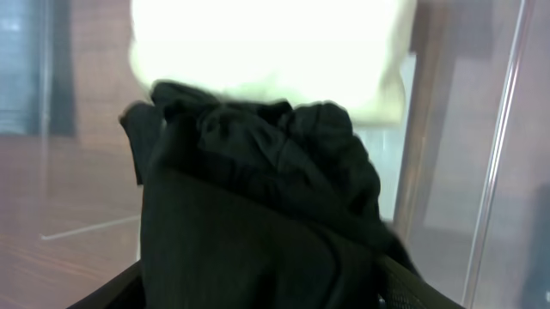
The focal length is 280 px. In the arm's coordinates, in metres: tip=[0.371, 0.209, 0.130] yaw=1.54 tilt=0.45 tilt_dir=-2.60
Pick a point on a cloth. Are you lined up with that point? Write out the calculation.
Cloth: at (266, 235)
Where the gripper would land: (271, 255)
Offset right in the picture ≈ 0.004 m
Offset up in the picture ≈ 0.013 m
Picture right, in the arm's axes = (cos(yaw), sin(yaw)) = (cos(1.54), sin(1.54)) = (0.031, 1.000)
Picture up, in the arm's axes = (-sin(yaw), cos(yaw)) = (-1.000, 0.031)
Move = offset right × picture right + offset up × picture up = 0.004 × (0.031, 1.000) + 0.013 × (-1.000, 0.031) = (-0.013, 0.004) m
Target = tip + move = (0.371, 0.209) + (-0.013, 0.004) = (0.358, 0.213) m
Distance to move = √((-0.013)² + 0.004²) = 0.014 m
Lined up (within 0.02 m)? 0.014 < 0.02, so yes
